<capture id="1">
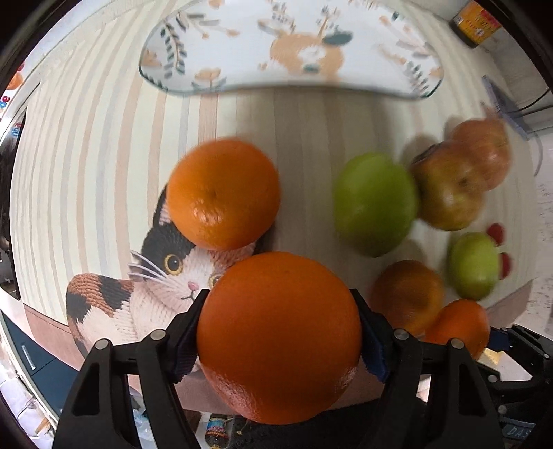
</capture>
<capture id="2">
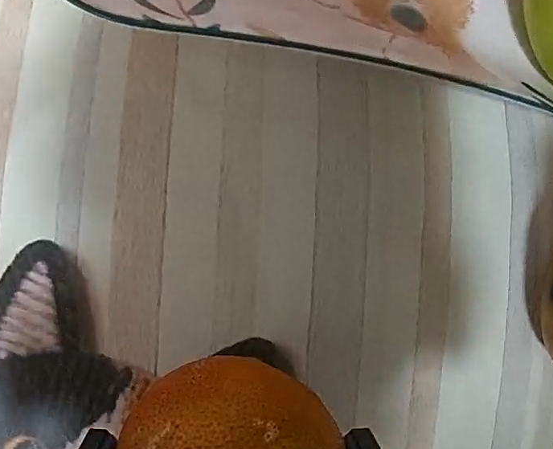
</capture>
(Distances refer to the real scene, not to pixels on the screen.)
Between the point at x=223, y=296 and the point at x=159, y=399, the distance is 1.8 inches.
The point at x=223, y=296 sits 5.4 inches from the camera.
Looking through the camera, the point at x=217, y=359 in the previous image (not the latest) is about 2.5 inches away.
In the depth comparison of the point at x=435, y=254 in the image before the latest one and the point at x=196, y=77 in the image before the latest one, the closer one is the point at x=196, y=77 in the image before the latest one.
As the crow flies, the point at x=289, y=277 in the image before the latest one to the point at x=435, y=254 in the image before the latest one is 5.7 inches.
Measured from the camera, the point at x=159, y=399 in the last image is 3.8 inches away.
